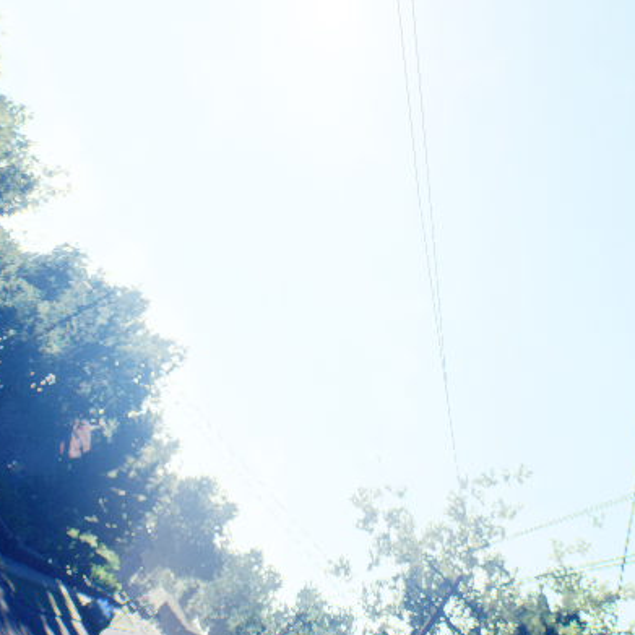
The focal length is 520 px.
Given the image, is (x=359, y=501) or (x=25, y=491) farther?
(x=359, y=501)

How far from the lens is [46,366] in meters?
33.9

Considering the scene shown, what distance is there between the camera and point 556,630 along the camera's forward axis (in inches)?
604

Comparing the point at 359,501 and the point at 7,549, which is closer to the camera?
the point at 7,549

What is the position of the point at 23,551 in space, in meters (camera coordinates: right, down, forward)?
(-16.12, 12.52, 31.35)

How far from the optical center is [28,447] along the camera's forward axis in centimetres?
4023

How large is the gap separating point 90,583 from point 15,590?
25722 millimetres

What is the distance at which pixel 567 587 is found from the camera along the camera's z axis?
28.6 meters

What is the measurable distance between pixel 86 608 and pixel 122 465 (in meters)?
12.1

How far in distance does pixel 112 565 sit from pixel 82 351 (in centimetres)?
3725

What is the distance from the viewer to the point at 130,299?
38268 millimetres

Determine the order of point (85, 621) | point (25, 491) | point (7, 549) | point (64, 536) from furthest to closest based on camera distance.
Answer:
1. point (85, 621)
2. point (64, 536)
3. point (25, 491)
4. point (7, 549)

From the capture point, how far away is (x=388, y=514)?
37.1 m

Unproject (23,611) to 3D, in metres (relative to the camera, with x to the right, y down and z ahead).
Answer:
(-13.05, 12.81, 25.74)

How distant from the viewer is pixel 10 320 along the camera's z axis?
3416 cm

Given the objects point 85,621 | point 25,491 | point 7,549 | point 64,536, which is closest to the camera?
point 7,549

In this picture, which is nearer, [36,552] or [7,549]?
[7,549]

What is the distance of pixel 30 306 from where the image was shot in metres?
34.4

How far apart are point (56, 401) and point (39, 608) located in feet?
35.2

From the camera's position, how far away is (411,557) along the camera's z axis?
105 ft

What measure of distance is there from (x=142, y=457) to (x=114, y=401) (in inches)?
174

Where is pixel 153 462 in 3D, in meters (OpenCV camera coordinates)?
(-12.76, 10.88, 43.30)

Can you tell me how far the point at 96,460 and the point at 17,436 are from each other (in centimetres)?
981
